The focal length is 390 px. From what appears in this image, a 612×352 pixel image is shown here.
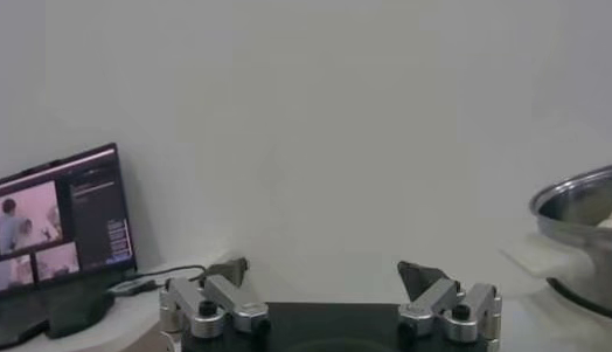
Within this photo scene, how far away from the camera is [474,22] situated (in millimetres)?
638

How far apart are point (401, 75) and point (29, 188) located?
30.95 inches

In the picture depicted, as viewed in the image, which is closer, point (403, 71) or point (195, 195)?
point (403, 71)

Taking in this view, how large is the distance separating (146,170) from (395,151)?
48.8 cm

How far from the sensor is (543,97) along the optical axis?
2.052 feet

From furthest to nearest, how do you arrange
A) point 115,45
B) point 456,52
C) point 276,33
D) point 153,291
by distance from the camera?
1. point 115,45
2. point 276,33
3. point 456,52
4. point 153,291

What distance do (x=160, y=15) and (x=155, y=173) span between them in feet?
1.012

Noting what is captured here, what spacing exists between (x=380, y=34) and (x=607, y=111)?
0.389 metres

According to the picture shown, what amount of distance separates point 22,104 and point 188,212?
442 millimetres

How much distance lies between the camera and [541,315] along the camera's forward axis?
359mm

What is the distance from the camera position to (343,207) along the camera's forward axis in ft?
2.300

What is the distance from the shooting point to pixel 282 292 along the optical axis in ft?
2.409

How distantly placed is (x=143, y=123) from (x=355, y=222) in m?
0.462

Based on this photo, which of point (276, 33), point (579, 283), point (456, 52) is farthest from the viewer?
point (276, 33)

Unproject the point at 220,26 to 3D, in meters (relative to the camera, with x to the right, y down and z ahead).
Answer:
(-0.163, -0.282, 0.723)

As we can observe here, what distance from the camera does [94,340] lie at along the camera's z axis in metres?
0.430

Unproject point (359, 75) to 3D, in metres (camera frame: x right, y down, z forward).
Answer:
(0.094, -0.178, 0.680)

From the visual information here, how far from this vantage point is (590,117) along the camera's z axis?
613 millimetres

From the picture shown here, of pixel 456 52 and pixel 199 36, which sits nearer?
pixel 456 52

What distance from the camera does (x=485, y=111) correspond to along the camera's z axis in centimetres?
64.5

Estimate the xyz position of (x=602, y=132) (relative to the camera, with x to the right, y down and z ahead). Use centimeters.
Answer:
(47.9, -7.0, 61.1)

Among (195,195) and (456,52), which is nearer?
(456,52)

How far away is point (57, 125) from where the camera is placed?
0.806 m
